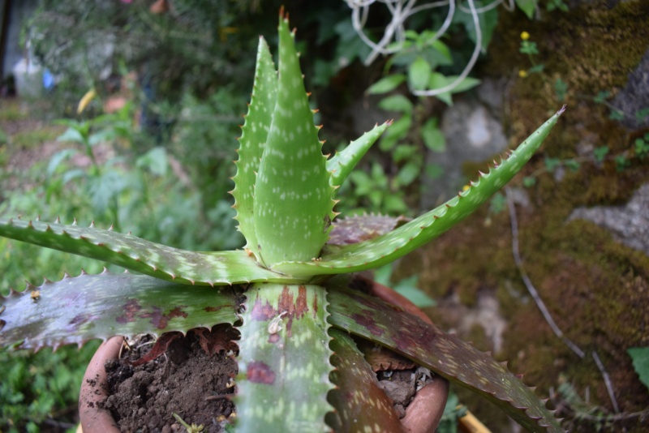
If you measured the longest edge of the green leaf at pixel 425,222 and of the central leaf rosette, which would be greater?
the green leaf
Edge to edge, how wide is the central leaf rosette?
0.05 meters
Depth of the green leaf at pixel 425,222 from the viewer?
0.41 meters
